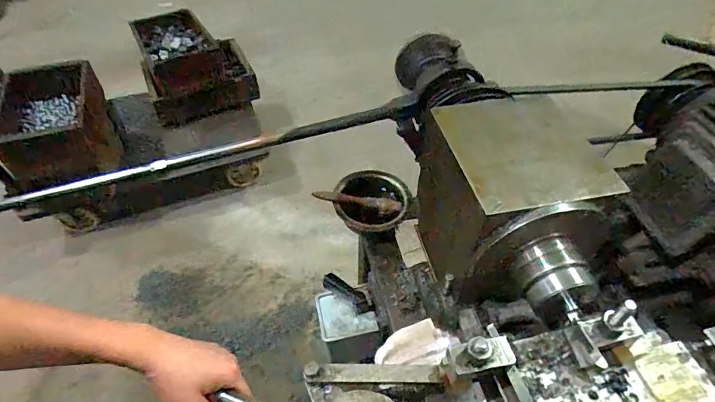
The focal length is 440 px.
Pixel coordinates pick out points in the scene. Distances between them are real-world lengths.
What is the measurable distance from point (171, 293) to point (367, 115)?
3.958 ft

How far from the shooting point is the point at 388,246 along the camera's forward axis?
78.2 centimetres

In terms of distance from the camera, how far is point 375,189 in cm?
78.7

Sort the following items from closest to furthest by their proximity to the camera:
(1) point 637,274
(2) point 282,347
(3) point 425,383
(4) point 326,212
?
(3) point 425,383 → (1) point 637,274 → (2) point 282,347 → (4) point 326,212

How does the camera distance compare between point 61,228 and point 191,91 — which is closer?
point 191,91

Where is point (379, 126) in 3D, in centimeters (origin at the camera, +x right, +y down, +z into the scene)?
(8.6, -29.4, 173.8)

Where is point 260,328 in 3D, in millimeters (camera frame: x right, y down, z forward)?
(-317, 417, 1447)

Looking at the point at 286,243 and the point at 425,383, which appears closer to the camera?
the point at 425,383

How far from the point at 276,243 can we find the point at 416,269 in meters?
1.041

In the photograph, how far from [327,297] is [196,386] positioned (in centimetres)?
33.4

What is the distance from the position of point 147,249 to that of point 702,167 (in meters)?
1.597

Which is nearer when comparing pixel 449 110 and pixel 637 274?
pixel 449 110

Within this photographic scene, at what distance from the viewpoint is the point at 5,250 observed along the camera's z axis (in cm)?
154.4

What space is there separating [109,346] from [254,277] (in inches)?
46.73

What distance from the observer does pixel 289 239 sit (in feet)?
5.562

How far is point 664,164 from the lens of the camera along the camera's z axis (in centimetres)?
59.5

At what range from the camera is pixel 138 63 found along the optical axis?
120.9 centimetres

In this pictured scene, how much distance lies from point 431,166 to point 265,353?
3.225 ft

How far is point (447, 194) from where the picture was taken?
659 millimetres

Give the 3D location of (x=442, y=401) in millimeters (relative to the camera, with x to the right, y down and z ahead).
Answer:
(84, 198, 436)

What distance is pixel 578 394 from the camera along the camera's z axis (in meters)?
0.402

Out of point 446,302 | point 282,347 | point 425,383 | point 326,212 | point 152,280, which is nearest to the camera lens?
point 425,383

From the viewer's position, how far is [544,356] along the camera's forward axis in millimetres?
425
